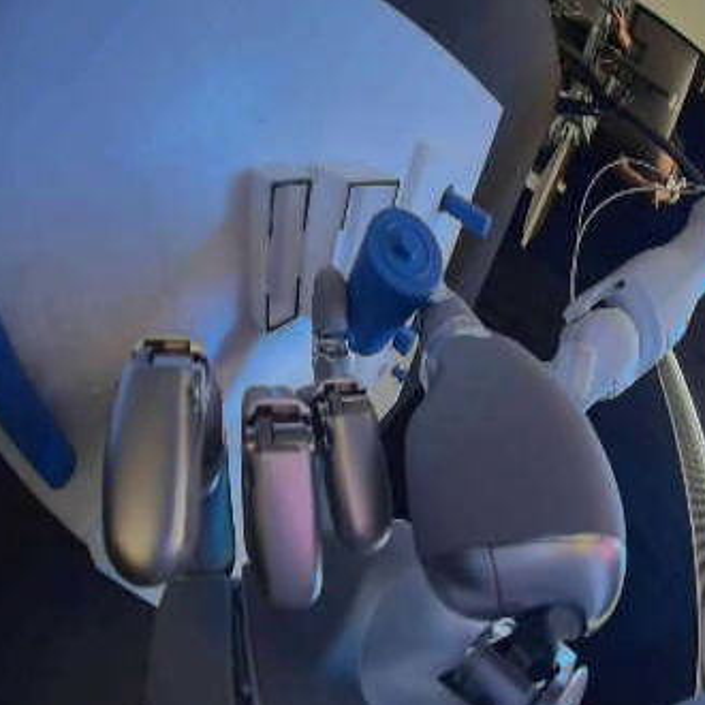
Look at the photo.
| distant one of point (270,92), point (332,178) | point (332,178) |
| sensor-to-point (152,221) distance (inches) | 3.0 |
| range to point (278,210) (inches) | 4.0 |
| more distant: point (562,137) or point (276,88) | point (562,137) |
